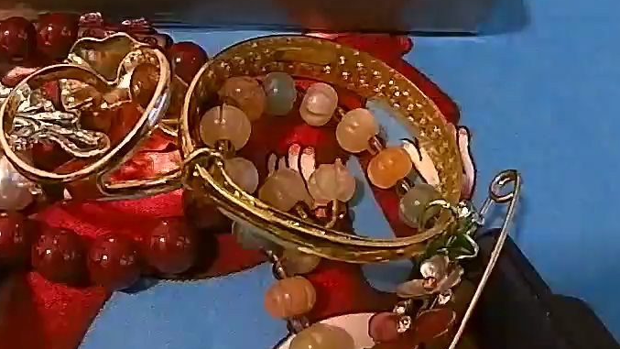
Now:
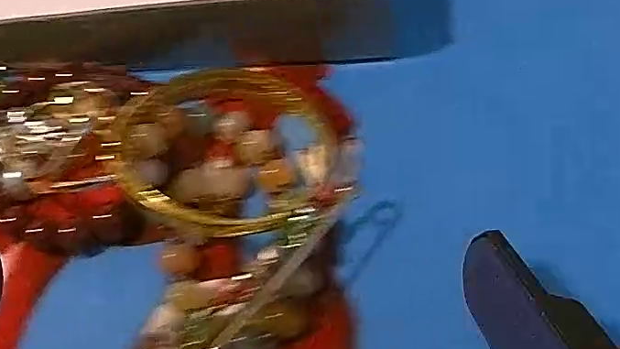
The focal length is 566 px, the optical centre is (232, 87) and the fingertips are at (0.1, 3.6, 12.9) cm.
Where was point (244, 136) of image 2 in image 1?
[339, 123]
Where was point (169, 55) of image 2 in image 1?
[194, 10]
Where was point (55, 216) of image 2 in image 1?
[82, 236]
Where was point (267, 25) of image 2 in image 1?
out of view
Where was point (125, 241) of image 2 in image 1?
[191, 272]
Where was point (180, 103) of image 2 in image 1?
[255, 77]
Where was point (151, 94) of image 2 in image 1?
[209, 62]
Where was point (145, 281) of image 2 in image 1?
[240, 328]
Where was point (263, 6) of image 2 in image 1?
out of view
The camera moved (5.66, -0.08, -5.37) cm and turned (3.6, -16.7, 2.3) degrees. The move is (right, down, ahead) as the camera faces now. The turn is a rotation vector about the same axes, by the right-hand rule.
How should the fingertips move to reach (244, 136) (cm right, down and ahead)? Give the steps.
Same point in image 1: (339, 123)
Lens distortion: small
Corrected for the turn = (339, 123) rotated by (-3.6, 16.7, -2.3) degrees = (529, 157)
Parallax in x = 529 - 244 = 285 px
Pixels from centre = 529 - 232 = 297 px
Depth = (focal length · move right - pixels from centre · move ahead) / parallax = (566 · 5.66 - 297 · (-5.37)) / 285 = (3203.56 - (-1594.89)) / 285 = 4798.45 / 285 = 16.8 cm
Right of the camera = (x - centre x) · depth / focal length = (244 - 232) · 16.8 / 566 = 0.4 cm
Down from the camera = (y - centre y) · depth / focal length = (136 - 87) · 16.8 / 566 = 1.5 cm
From the fingertips = (right, down, depth) - fingertips = (0.4, 1.5, 16.8) - (0.1, 3.6, 12.9) = (0.3, -2.1, 3.9) cm
Between the fingers? no
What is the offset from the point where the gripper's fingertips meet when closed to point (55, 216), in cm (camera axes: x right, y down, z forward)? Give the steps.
Same point in image 1: (82, 236)
Lens distortion: small
Corrected for the turn = (82, 236) rotated by (-3.6, 16.7, -2.3) degrees = (256, 272)
Parallax in x = 256 - 55 = 201 px
Pixels from centre = 256 - 232 = 24 px
Depth = (focal length · move right - pixels from centre · move ahead) / parallax = (566 · 5.66 - 24 · (-5.37)) / 201 = (3203.56 - (-128.88)) / 201 = 3332.44 / 201 = 16.6 cm
Right of the camera ≈ -5.5 cm
Down from the camera ≈ 4.0 cm
From the fingertips = (right, down, depth) - fingertips = (-5.5, 4.0, 16.6) - (0.1, 3.6, 12.9) = (-5.6, 0.4, 3.7) cm
Between the fingers? no
